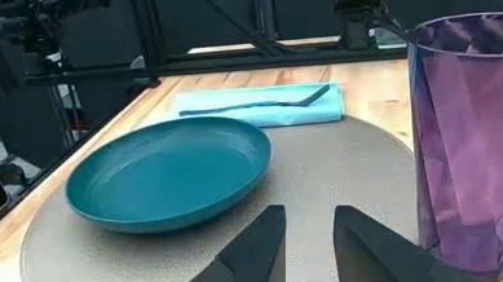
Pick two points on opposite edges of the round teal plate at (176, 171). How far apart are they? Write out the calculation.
Actual span ~ 19.1 cm
Opposite edges: (67, 201), (271, 150)
Span in the image = sqrt((271 - 67)**2 + (201 - 150)**2) = 210 px
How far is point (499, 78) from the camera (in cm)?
19.1
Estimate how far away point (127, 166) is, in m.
0.45
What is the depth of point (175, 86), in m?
0.71
